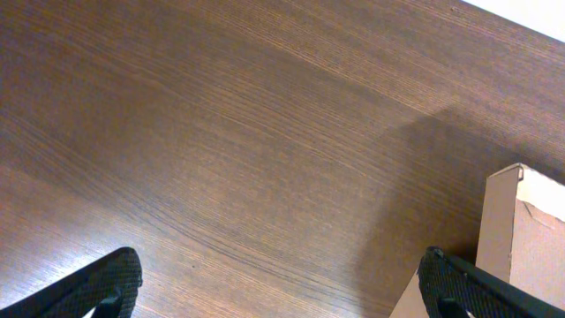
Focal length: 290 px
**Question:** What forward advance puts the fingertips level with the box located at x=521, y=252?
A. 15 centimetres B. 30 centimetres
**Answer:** A

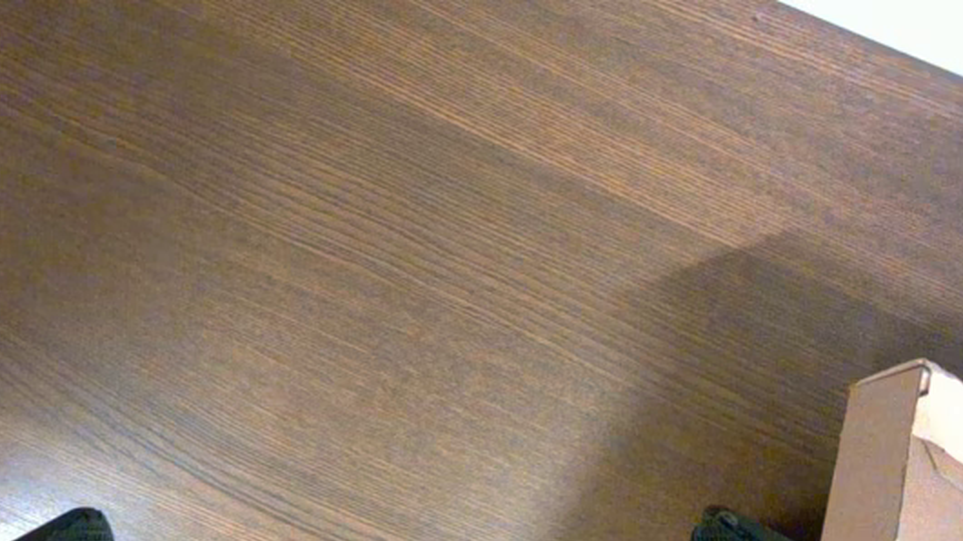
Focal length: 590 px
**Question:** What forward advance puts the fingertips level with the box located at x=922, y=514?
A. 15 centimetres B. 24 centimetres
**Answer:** A

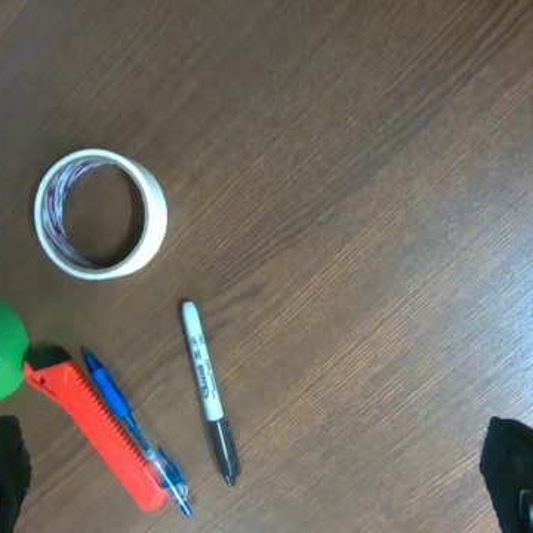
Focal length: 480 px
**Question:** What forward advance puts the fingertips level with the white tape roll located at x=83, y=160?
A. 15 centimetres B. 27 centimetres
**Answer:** B

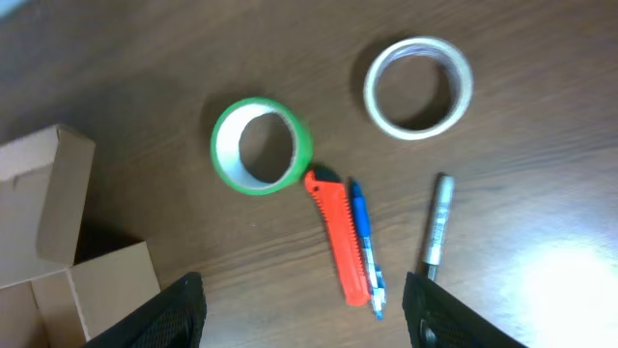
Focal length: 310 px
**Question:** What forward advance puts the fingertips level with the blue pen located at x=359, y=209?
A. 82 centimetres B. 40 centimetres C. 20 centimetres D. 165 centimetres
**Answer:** C

